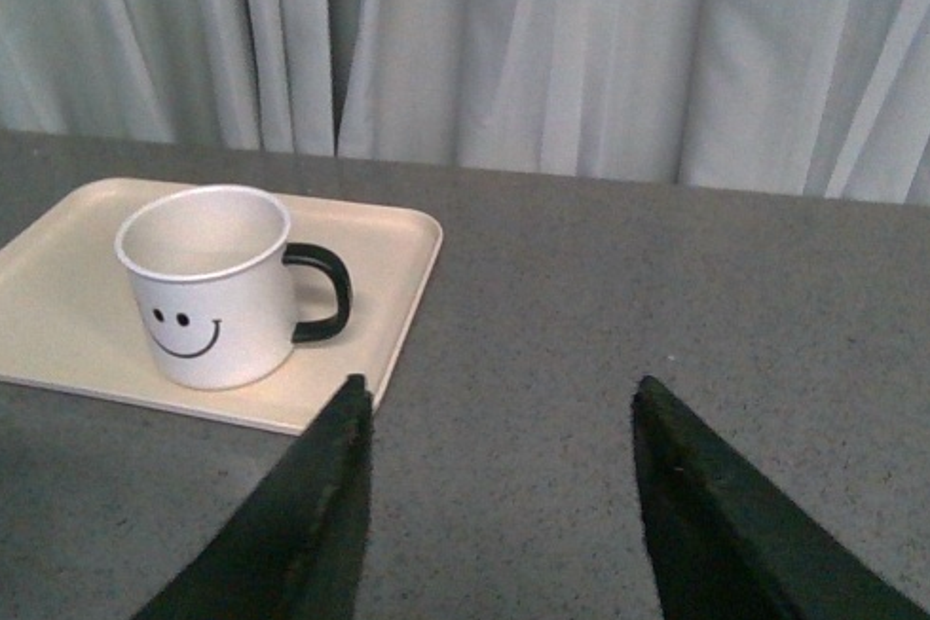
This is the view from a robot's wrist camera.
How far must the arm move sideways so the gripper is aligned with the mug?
That's 15.3 cm left.
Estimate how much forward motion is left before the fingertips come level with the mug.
31.6 cm in the pointing direction.
